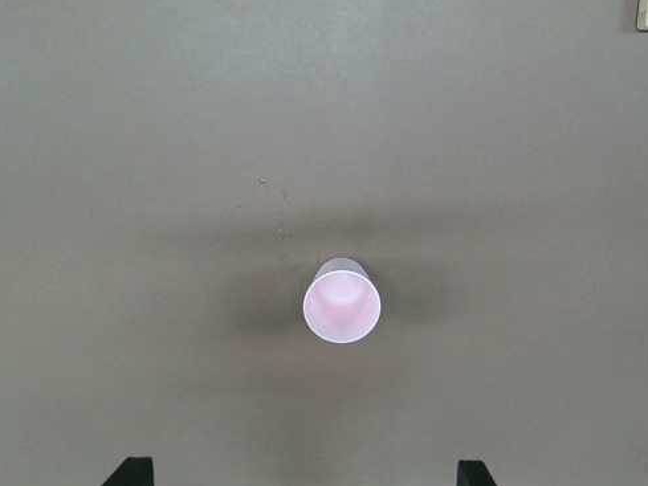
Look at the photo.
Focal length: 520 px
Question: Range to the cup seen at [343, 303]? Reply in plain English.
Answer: Roughly 548mm.

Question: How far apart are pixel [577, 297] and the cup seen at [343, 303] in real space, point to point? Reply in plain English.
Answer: 274mm

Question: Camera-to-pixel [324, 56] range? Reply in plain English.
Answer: The camera is 518mm from pixel [324, 56].

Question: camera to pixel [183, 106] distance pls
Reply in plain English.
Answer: Roughly 533mm from the viewpoint.

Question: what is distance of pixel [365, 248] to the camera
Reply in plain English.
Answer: It's 571mm away.

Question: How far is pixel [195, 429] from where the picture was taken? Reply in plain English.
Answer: Roughly 635mm from the viewpoint.

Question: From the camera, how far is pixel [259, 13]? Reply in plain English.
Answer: Maybe 509mm.

